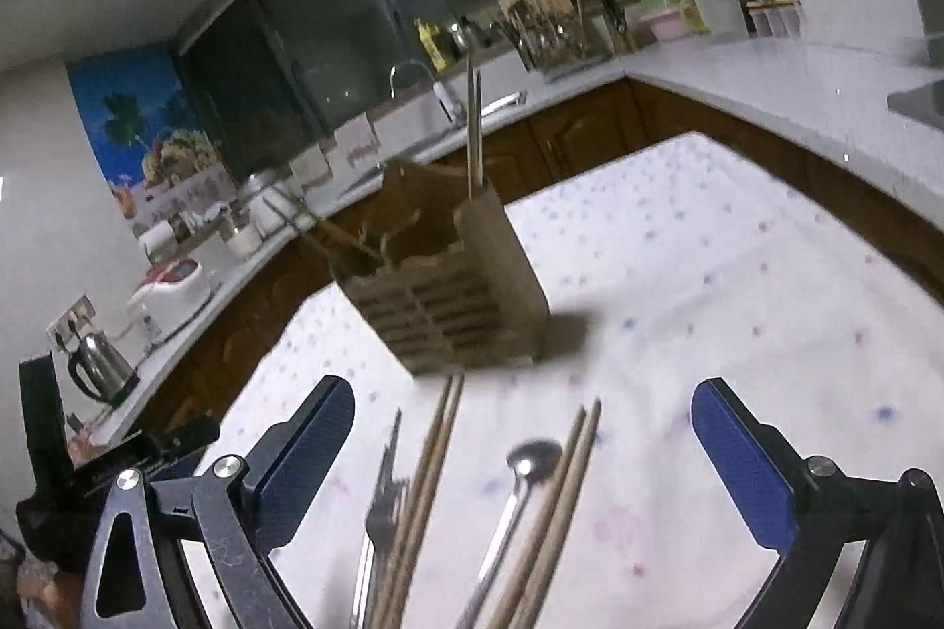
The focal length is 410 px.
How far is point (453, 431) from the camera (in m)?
0.29
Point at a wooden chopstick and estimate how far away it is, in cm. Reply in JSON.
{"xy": [520, 585], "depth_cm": 16.8}
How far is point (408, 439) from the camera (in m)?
0.30
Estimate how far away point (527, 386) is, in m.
0.30
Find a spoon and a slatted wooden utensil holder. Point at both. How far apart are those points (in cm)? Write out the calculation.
Spoon: at (531, 461), depth: about 24.0 cm
Slatted wooden utensil holder: at (453, 298), depth: about 30.5 cm
Gap in the image plane: about 11.4 cm
Depth gap = 30.5 - 24.0 = 6.5 cm
Total distance = sqrt(gap in the image plane^2 + depth gap^2) = sqrt(11.4^2 + 6.5^2) = 13.1 cm
